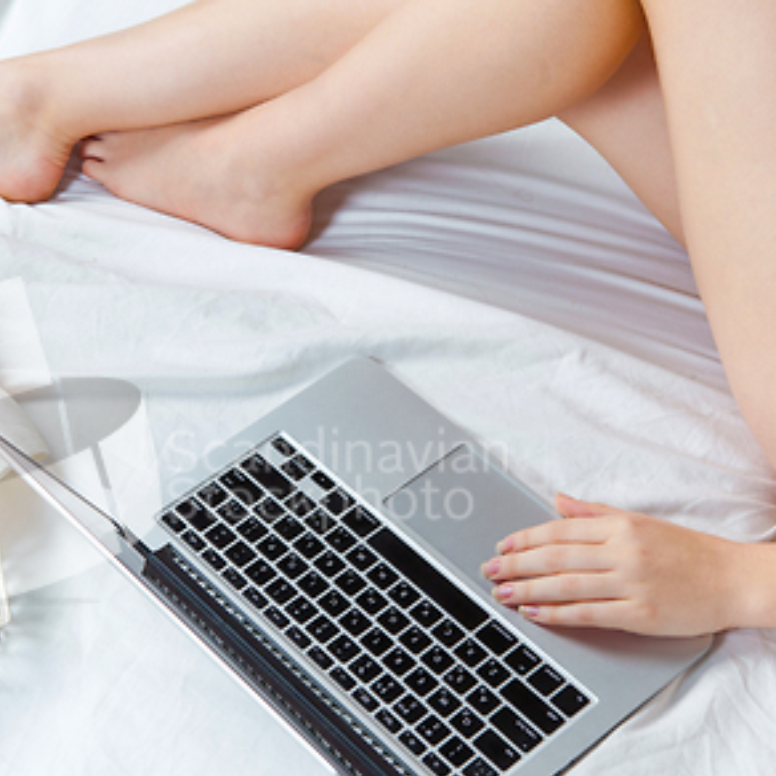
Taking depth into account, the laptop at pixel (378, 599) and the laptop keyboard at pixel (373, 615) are 0.01 m apart.
